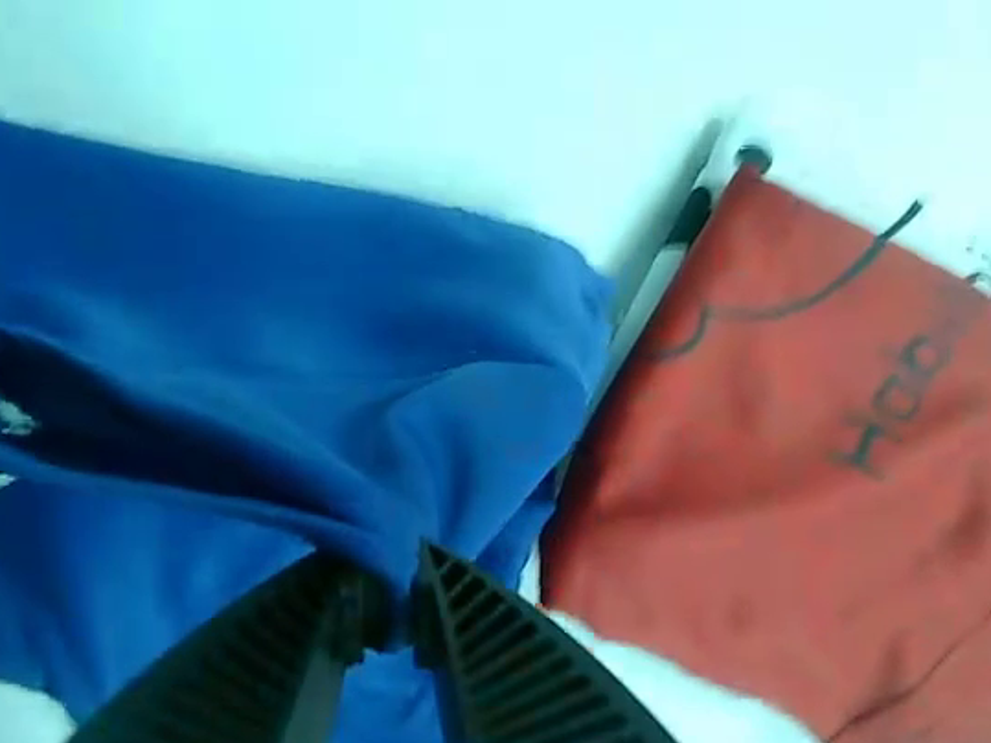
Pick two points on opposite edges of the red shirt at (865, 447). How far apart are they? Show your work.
Physical size ≈ 13.8 cm
Endpoints: (745, 694), (951, 272)
Apparent size = sqrt((951 - 745)^2 + (694 - 272)^2) = 470 px
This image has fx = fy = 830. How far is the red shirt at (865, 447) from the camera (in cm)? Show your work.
Depth = focal length * physical size / apparent size = 830 * 13.8 / 470 = 24.4 cm
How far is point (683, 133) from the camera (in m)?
0.267
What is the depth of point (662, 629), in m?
0.244
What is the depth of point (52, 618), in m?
0.228
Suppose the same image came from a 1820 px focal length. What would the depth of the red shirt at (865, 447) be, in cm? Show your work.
Depth = focal length * physical size / apparent size = 1820 * 13.8 / 470 = 53.4 cm
